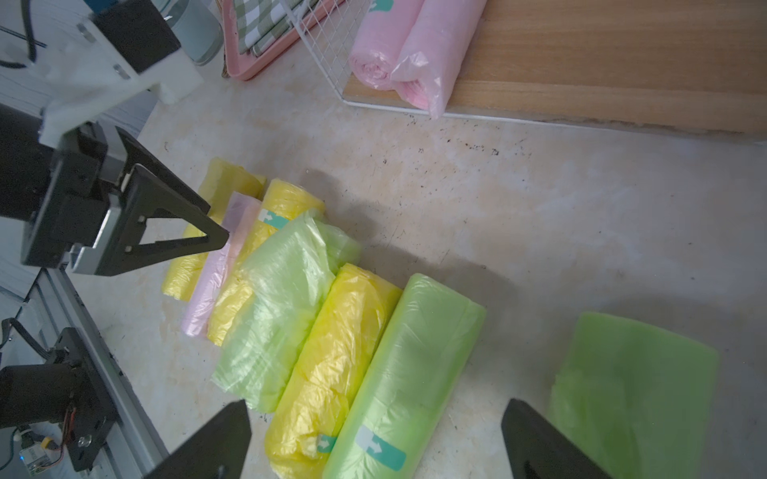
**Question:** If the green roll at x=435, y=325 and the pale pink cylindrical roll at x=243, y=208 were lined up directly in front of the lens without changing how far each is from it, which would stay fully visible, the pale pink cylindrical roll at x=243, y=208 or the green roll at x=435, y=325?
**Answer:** the green roll

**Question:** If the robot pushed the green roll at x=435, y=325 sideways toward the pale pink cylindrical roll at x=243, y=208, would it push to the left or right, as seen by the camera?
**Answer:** left

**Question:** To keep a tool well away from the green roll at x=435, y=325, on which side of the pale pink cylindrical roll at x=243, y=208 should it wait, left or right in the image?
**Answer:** left

